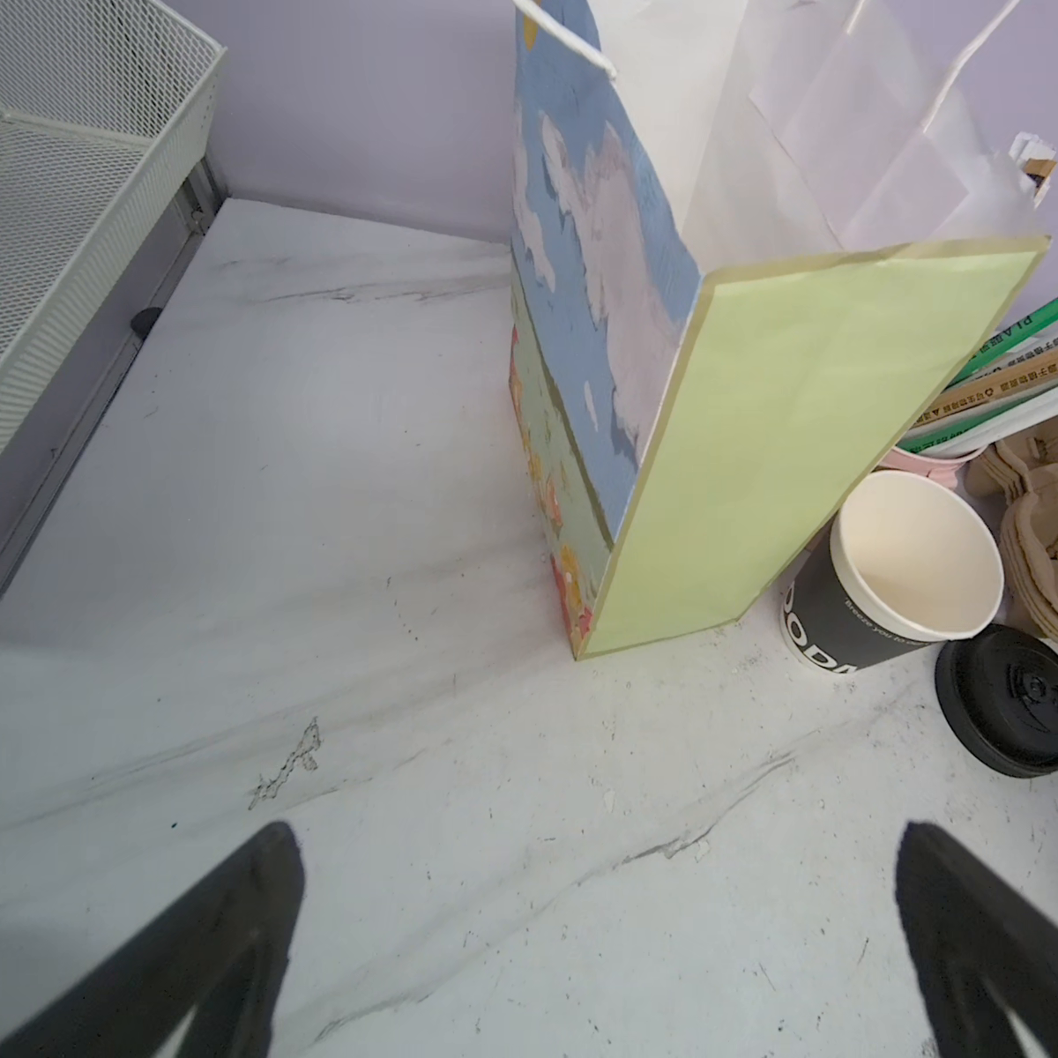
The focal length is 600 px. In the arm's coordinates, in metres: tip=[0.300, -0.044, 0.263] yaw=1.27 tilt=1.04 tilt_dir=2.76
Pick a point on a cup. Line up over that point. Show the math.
Cup: at (901, 578)
Where the gripper would land: (531, 908)
Gap right in the picture ~ 0.203 m
Gap up in the picture ~ 0.152 m
Picture right, in the arm's axes = (cos(yaw), sin(yaw)) = (cos(1.27), sin(1.27)) = (0.296, 0.955)
Picture up, in the arm's axes = (-sin(yaw), cos(yaw)) = (-0.955, 0.296)
Move = gap right * picture right + gap up * picture up = 0.203 * (0.296, 0.955) + 0.152 * (-0.955, 0.296) = (-0.085, 0.239) m
Target = tip + move = (0.300, -0.044) + (-0.085, 0.239) = (0.215, 0.195) m
Distance to move = sqrt((-0.085)**2 + 0.239**2) = 0.254 m
Already lined up (within 0.02 m)? 0.254 >= 0.02, so no
